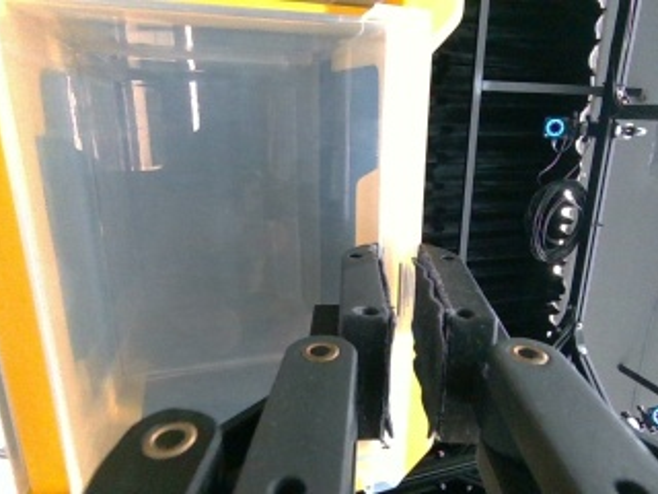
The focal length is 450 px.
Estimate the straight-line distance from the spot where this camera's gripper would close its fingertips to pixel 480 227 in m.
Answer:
2.496

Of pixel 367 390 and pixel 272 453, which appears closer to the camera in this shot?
pixel 272 453

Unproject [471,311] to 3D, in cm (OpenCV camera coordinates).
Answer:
(2.7, 1.2, 8.1)

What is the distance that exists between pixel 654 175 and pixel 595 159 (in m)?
2.035

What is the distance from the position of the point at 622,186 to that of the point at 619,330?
3.448ft

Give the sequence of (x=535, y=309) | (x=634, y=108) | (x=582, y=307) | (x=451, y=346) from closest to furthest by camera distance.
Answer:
1. (x=451, y=346)
2. (x=634, y=108)
3. (x=582, y=307)
4. (x=535, y=309)

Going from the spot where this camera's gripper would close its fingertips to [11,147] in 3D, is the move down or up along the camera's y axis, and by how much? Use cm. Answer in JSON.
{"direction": "up", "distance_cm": 2.4}

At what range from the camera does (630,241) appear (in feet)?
9.813

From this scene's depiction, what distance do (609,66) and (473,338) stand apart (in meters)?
1.677

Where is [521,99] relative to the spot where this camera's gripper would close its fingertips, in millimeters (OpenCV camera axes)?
(1031, -806, 2253)

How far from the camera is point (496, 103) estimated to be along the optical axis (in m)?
2.357

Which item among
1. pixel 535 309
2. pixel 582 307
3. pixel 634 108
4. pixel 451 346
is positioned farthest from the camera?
pixel 535 309

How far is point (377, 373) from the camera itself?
8.5 centimetres

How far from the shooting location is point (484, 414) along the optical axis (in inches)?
3.01

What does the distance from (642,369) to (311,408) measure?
4.060 metres

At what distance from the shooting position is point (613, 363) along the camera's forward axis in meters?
3.156

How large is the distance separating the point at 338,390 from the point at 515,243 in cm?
264.3

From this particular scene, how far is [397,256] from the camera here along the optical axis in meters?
0.130

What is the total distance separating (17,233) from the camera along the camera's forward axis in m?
0.081

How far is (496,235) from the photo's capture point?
2477 mm

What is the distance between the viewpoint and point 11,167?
8.0 cm

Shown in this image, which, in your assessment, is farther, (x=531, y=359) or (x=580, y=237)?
(x=580, y=237)

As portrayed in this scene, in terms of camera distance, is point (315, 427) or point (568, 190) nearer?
point (315, 427)

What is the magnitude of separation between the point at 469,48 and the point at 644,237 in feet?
6.273

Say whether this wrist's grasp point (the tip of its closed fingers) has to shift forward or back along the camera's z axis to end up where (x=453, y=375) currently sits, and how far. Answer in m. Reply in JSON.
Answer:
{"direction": "back", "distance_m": 0.032}

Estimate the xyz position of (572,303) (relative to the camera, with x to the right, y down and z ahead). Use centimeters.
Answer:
(87.7, 20.3, 155.4)

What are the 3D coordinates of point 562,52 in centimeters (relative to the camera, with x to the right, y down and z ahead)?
(132.5, -110.3, 244.9)
